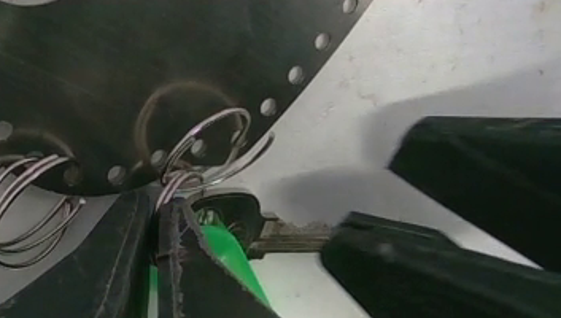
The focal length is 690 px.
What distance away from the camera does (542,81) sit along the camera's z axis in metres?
0.203

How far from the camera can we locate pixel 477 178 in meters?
0.156

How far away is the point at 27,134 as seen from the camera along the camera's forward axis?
127mm

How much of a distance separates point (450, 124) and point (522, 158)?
0.053 feet

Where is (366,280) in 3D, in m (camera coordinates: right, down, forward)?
(0.016, 0.023, 0.135)

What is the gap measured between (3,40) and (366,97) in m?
0.088

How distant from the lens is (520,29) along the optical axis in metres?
0.191

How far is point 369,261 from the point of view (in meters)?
0.132

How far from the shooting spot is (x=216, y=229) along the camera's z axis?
0.155m

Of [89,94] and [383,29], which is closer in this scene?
[89,94]

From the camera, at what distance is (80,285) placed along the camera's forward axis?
0.090m

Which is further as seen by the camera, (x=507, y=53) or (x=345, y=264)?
(x=507, y=53)

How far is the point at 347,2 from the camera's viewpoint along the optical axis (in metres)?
0.158

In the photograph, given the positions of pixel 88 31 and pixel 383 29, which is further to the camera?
pixel 383 29

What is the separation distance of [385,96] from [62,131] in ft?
0.268

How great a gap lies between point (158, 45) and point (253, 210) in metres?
0.048

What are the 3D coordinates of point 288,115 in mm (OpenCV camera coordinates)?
(1, -10, 162)

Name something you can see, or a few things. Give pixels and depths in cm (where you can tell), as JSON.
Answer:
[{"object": "ring", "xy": [210, 148]}, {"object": "key", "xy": [240, 212], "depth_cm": 16.2}, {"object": "plate", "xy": [177, 8], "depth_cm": 13.5}]
